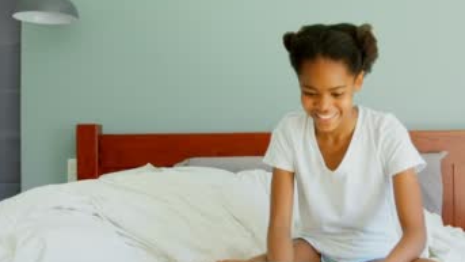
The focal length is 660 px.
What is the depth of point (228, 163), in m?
2.582
